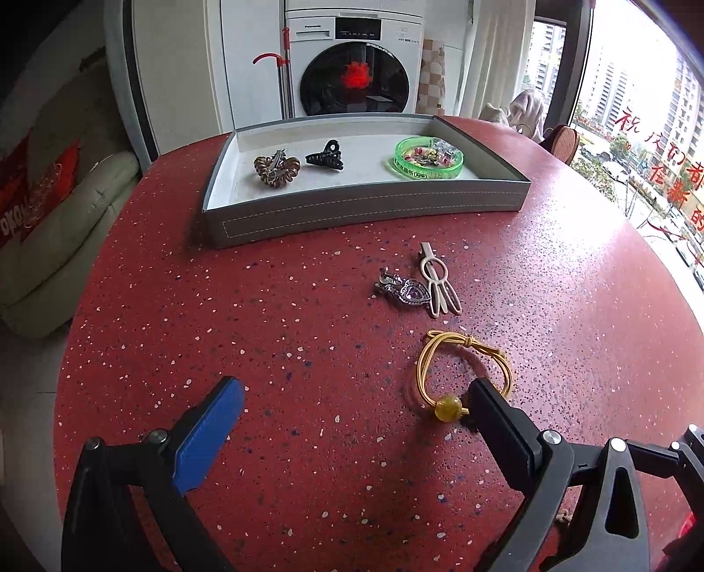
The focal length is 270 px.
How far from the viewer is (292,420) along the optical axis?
11.9 cm

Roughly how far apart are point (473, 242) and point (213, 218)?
0.196m

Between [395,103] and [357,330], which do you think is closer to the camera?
[357,330]

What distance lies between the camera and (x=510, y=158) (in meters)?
0.336

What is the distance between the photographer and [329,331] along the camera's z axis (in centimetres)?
15.0

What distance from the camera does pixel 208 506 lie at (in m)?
0.089

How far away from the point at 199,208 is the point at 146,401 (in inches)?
7.50

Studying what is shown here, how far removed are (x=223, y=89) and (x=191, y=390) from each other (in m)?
1.143

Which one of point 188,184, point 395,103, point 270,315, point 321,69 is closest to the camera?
point 270,315

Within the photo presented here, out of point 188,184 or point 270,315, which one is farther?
point 188,184

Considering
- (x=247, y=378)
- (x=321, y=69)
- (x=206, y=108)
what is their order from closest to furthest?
1. (x=247, y=378)
2. (x=206, y=108)
3. (x=321, y=69)

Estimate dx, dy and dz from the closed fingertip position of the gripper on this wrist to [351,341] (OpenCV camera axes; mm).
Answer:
(-2, -13, 16)

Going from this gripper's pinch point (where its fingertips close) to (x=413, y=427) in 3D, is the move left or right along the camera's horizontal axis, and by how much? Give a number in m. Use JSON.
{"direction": "right", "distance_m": 0.028}

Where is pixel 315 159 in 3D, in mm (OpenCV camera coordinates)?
(-41, -145, 250)

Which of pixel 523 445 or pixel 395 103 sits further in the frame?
pixel 395 103

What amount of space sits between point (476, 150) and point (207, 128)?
88.7 centimetres

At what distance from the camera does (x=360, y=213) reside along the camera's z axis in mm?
197

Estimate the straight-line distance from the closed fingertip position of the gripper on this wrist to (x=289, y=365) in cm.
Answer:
3.5

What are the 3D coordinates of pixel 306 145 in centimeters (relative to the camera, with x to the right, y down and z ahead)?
(-6.3, -20.1, 30.6)

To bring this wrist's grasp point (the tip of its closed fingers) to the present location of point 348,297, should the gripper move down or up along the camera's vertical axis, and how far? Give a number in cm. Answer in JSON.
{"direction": "up", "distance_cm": 3.7}

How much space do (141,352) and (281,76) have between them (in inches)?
39.82

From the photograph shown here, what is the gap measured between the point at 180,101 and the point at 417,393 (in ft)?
3.401

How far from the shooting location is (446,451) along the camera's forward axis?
0.110m

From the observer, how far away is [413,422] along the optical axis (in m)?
0.120

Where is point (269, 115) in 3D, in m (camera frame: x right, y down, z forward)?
(-0.386, -0.837, 0.976)

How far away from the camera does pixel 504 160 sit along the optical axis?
0.766 feet

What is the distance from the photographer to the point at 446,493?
0.098 meters
